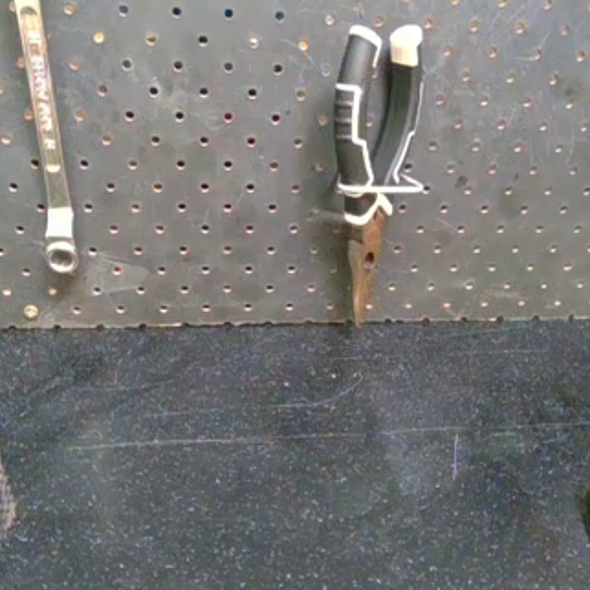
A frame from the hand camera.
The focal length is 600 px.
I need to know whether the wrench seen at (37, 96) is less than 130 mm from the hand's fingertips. no
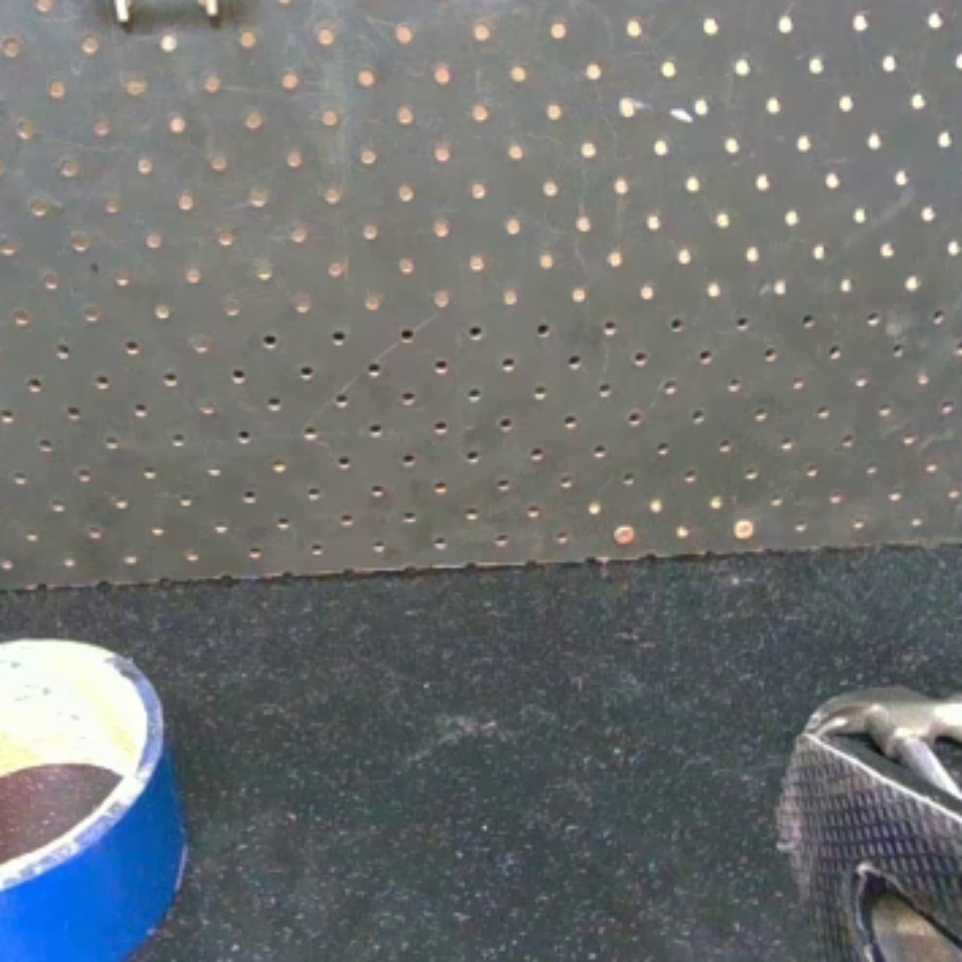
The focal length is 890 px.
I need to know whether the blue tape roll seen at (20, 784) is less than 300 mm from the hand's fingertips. yes
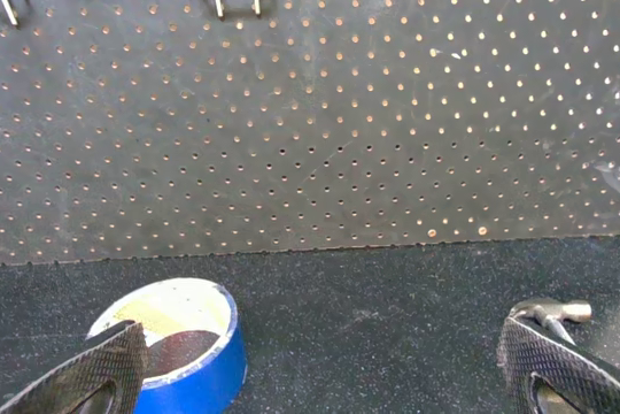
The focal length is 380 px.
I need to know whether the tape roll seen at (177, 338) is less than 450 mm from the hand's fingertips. yes
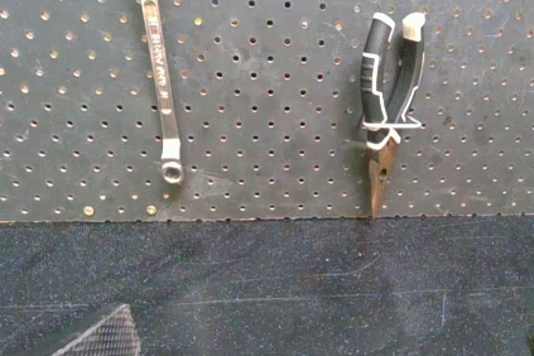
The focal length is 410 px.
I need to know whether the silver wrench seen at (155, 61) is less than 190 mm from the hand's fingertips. no
